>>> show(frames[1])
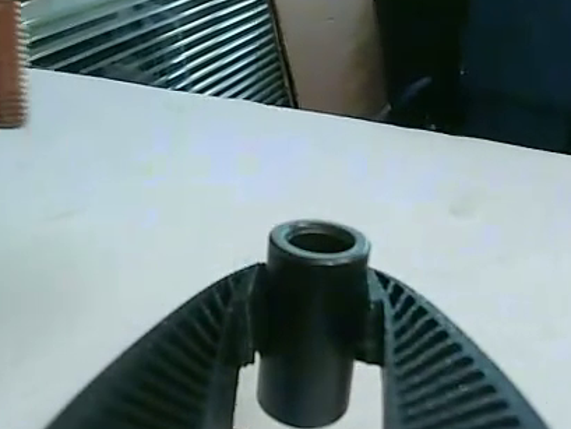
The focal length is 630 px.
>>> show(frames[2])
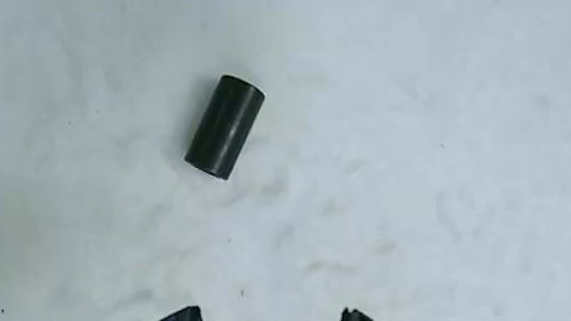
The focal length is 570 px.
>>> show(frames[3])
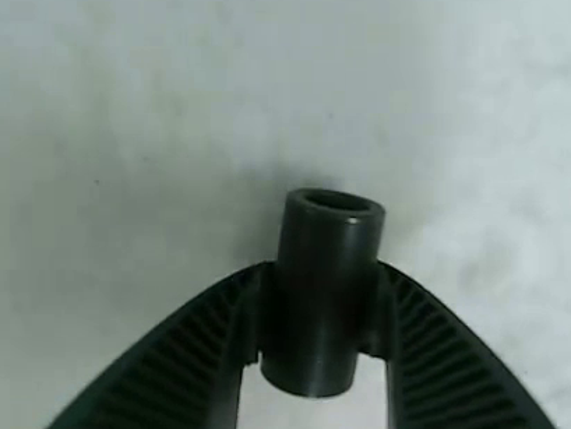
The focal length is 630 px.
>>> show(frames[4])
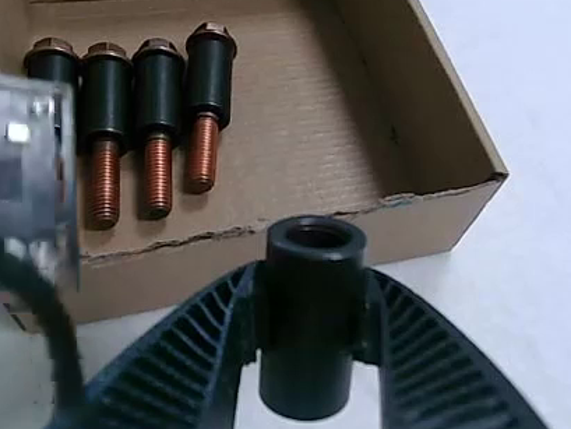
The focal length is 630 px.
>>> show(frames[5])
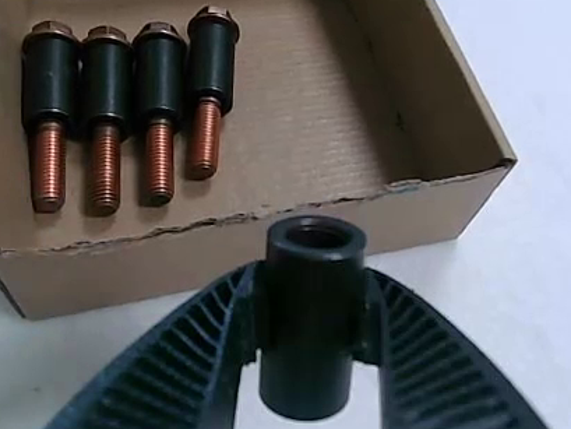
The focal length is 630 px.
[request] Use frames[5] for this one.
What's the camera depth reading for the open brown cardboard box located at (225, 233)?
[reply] The depth is 17.6 cm.
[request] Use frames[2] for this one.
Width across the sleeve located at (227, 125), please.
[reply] That'd be about 1.7 cm.
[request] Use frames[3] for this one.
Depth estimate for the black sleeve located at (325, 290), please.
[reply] It's roughly 11.4 cm from the lens.
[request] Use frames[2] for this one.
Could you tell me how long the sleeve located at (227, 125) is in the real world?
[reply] I'd guess 3.4 cm.
